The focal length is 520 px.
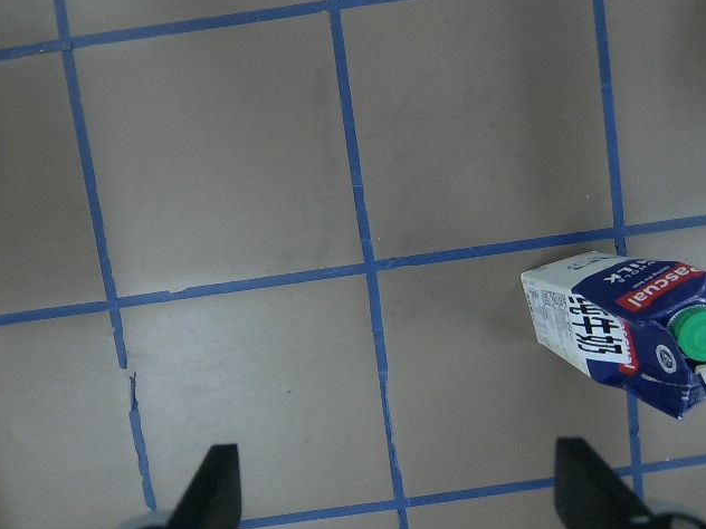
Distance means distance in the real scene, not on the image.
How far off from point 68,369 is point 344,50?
0.396 m

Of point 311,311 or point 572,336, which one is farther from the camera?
point 311,311

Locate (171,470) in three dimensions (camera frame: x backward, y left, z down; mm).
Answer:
(-509, 178, 202)

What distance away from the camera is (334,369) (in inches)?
19.62

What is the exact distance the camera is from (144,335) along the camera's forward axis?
493 millimetres

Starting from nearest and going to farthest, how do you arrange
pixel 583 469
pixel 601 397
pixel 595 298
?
pixel 583 469 → pixel 595 298 → pixel 601 397

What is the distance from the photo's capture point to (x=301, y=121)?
47.0 centimetres

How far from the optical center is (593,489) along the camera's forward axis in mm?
121

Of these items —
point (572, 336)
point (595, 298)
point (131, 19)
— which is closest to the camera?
point (595, 298)

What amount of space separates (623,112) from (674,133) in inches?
2.05

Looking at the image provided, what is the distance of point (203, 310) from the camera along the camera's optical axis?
49.1 cm

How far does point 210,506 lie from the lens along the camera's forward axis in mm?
116

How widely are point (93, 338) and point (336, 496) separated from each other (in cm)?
28.1

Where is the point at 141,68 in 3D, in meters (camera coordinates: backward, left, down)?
(-0.464, 0.190, -0.176)

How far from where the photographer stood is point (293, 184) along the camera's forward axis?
477mm

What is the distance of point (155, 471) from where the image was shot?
1.672 ft

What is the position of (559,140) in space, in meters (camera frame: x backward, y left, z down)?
(-0.473, -0.190, -0.115)

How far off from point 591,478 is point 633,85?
45.4cm

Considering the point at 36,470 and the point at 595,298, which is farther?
the point at 36,470

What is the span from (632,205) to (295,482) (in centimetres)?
42.0

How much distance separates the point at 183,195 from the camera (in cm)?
47.8

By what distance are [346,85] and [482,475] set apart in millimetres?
398
